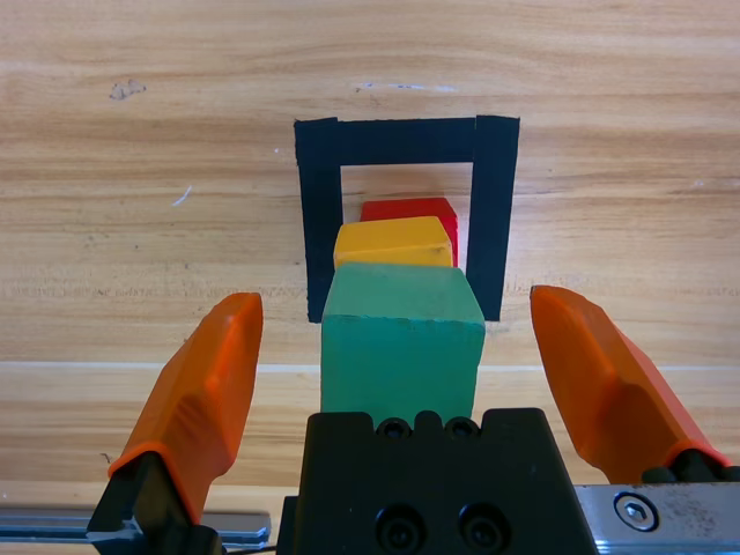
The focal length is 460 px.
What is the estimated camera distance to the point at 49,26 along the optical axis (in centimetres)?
19.9

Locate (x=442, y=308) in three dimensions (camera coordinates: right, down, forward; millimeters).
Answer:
(19, 7, 116)

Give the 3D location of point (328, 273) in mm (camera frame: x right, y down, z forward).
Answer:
(-21, -4, 236)

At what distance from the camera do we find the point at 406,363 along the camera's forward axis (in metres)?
0.12

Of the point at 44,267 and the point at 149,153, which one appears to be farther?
the point at 44,267

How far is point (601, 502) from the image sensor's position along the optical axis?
0.07 metres

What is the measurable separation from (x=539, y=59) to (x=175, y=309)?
218 millimetres

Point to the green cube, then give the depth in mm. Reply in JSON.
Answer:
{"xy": [401, 348], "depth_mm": 114}

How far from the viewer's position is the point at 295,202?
22.3cm

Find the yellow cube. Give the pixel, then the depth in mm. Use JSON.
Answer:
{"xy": [393, 242], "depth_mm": 155}

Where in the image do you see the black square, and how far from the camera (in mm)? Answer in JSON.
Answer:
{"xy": [405, 141], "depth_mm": 211}

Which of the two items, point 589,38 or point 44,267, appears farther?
point 44,267

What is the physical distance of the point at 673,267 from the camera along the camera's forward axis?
0.23 meters

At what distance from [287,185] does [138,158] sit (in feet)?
0.24

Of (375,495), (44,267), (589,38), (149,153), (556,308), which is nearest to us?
(375,495)

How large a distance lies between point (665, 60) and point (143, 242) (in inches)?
10.17

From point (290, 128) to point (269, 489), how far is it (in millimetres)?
223

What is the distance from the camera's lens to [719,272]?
0.23 metres

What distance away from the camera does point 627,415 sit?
95 millimetres

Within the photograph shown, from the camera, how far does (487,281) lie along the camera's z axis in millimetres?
234
